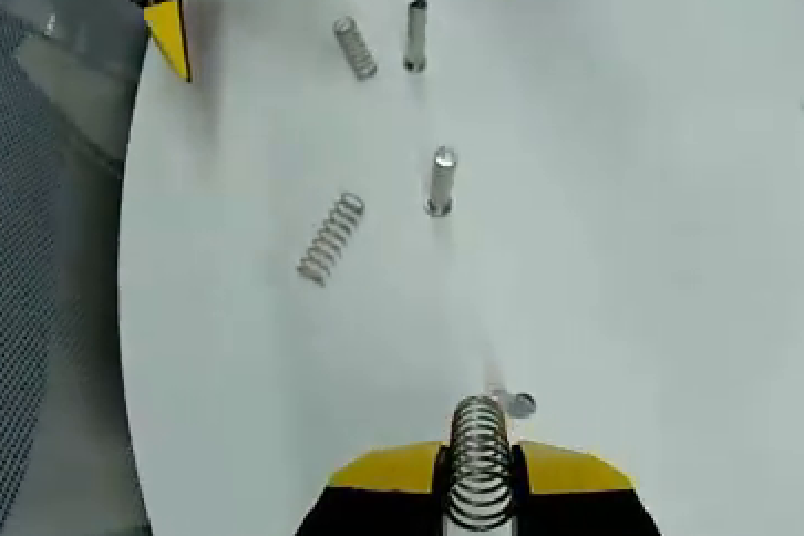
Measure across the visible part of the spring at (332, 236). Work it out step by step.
True size ≈ 5.2 cm
Endpoints: (309, 277), (355, 196)
Size in pixels = sqrt((355 - 309)^2 + (277 - 196)^2) = 93 px
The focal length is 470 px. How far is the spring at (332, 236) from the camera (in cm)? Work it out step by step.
Depth = focal length * true size / size in pixels = 470 * 5.2 / 93 = 26.3 cm
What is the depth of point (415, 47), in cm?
28.2
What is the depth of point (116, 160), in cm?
29.6
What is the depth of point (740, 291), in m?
0.27
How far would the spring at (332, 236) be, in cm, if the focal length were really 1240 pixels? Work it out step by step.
Depth = focal length * true size / size in pixels = 1240 * 5.2 / 93 = 69.3 cm
